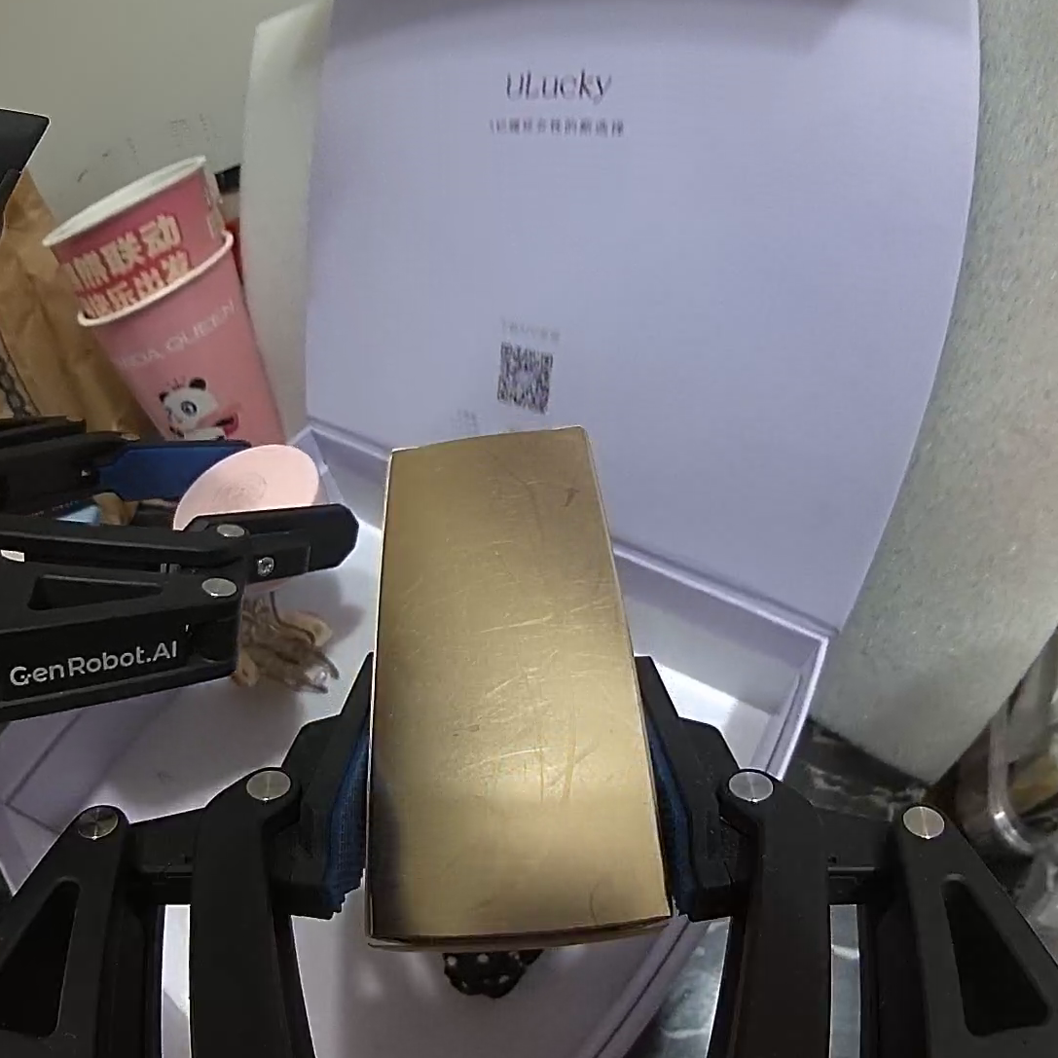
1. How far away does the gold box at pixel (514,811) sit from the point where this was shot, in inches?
3.1in
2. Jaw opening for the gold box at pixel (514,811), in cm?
4.3cm
